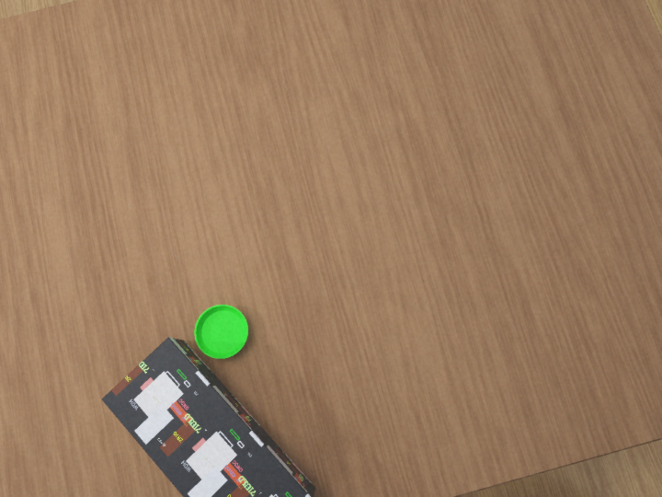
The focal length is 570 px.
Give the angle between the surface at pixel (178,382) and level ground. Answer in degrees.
~0 deg
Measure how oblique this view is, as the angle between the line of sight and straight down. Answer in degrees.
~12 deg
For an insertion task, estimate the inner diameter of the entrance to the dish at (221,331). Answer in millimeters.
~57mm
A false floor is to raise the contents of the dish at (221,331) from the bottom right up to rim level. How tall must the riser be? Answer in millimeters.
~9mm
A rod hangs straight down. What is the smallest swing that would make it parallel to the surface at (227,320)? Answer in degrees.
~90 deg
